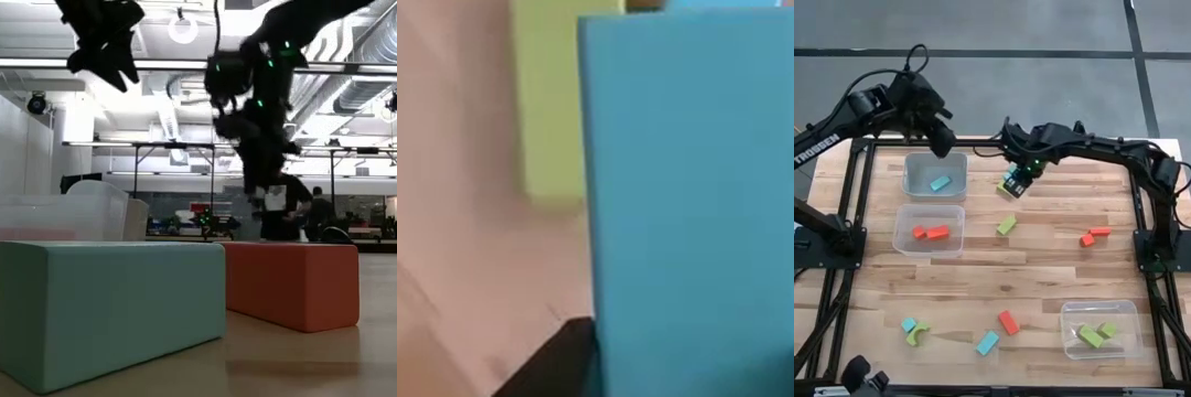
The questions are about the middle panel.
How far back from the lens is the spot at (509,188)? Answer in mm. 204
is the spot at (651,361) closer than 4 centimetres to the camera no
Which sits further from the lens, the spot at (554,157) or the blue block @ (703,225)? spot at (554,157)
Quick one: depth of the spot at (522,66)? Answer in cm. 18.6
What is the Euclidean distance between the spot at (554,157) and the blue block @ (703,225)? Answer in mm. 103
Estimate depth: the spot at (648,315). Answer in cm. 9.2
